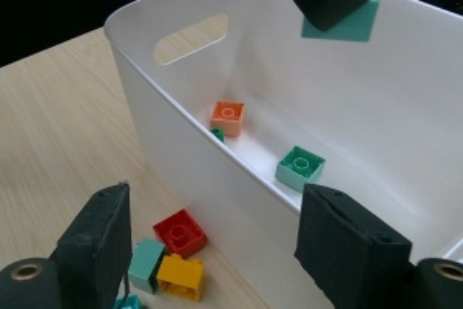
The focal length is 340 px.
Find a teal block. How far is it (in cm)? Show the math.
Pixel: (298, 169)
Edges: (283, 160), (317, 177)
Apparent size = √((317 - 283)² + (177 - 160)²) = 38 px
Physical size ≈ 3.4 cm
Depth = focal length · physical size / apparent size = 340 · 3.4 / 38 = 30.4 cm
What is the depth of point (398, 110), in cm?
26.6
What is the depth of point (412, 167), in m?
0.275
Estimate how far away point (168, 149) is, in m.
0.237
